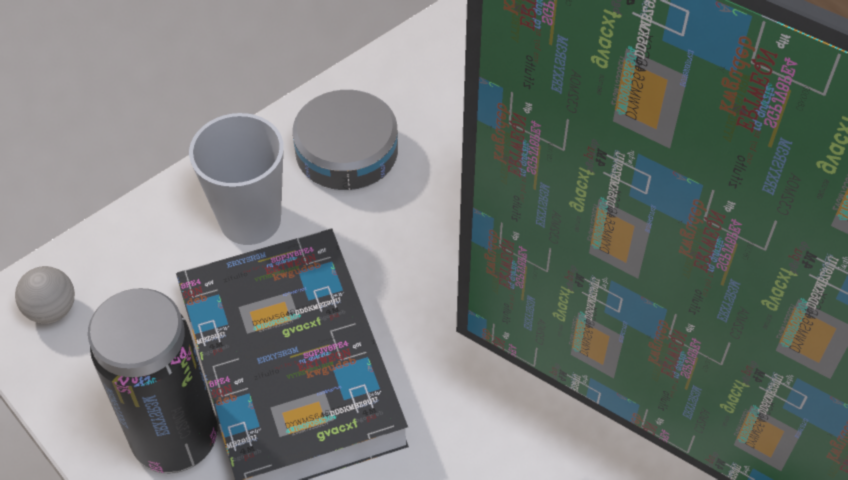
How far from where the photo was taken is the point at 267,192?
3.090ft

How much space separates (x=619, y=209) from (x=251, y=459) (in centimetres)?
34.5

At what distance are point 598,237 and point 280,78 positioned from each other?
152.9cm

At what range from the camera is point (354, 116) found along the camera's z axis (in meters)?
1.03

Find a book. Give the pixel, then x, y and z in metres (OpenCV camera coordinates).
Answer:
(291, 361), at (-0.094, 0.086, 0.899)

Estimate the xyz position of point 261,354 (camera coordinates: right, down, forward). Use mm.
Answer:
(-116, 82, 902)

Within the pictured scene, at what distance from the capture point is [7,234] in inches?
76.90

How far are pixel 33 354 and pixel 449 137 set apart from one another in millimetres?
374

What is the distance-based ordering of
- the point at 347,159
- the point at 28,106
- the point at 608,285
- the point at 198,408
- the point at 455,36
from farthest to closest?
the point at 28,106, the point at 455,36, the point at 347,159, the point at 198,408, the point at 608,285

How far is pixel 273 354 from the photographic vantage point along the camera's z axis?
2.960 ft

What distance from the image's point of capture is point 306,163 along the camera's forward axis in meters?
1.01

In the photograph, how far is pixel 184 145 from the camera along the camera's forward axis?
2054 millimetres

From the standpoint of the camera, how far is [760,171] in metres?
0.56

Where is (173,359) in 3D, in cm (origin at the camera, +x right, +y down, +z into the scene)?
(-15.5, 7.4, 78.1)

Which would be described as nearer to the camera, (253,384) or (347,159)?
(253,384)

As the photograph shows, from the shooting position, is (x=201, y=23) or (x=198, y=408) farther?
(x=201, y=23)

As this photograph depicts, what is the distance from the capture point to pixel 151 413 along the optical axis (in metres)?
0.81

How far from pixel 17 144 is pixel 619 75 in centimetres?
166.6

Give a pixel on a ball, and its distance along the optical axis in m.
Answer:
(44, 294), 0.924 m
